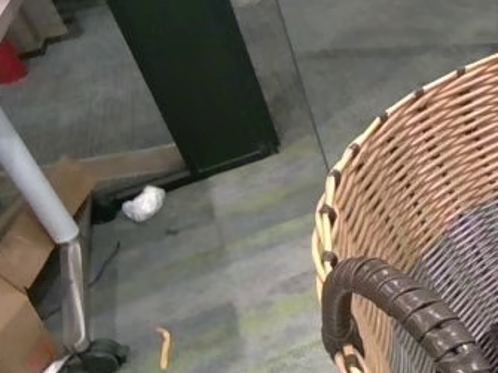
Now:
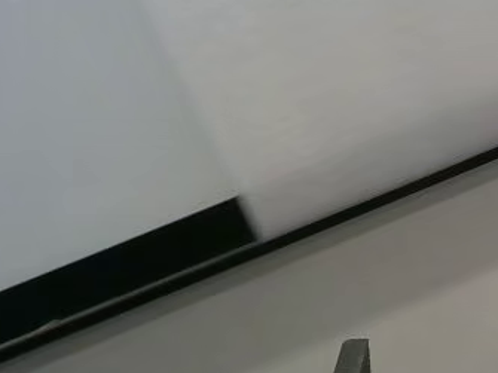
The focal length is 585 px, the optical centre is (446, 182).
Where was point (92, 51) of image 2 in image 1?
out of view
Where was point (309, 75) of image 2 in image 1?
out of view
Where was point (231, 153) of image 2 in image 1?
out of view
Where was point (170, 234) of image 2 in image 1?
out of view
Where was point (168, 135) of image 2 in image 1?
out of view
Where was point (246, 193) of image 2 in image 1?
out of view
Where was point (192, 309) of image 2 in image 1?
out of view
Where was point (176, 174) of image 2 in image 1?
out of view
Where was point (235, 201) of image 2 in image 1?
out of view
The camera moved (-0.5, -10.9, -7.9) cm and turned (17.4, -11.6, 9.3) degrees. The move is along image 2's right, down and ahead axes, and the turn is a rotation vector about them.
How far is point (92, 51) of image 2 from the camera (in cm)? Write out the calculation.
In image 1: out of view, so can't triangulate
Depth by eye: about 44.7 cm
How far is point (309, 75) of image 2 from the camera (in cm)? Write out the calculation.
In image 1: out of view, so can't triangulate
Depth by eye: about 49.5 cm
